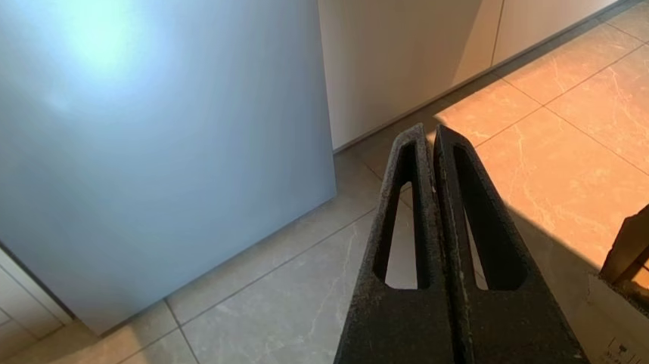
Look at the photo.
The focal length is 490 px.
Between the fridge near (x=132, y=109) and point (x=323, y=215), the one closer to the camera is the fridge near (x=132, y=109).
